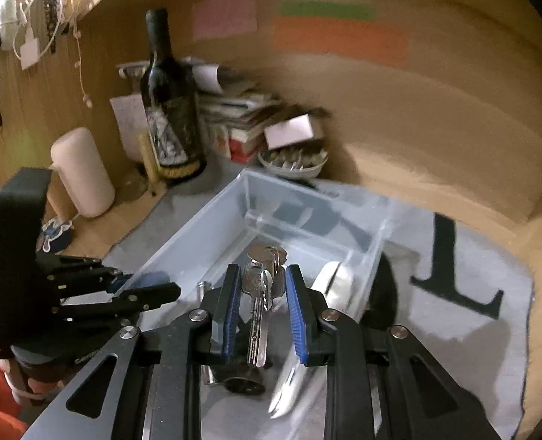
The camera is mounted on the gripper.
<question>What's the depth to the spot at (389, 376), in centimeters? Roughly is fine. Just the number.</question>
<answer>5</answer>
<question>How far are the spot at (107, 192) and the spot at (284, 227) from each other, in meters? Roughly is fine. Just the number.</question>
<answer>0.31</answer>
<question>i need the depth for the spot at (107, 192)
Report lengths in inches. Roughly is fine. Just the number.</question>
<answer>13</answer>
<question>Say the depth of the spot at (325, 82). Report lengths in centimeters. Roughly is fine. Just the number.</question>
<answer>30</answer>
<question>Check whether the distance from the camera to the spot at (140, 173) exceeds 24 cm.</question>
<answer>yes</answer>
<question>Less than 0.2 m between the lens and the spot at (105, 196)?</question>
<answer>no</answer>
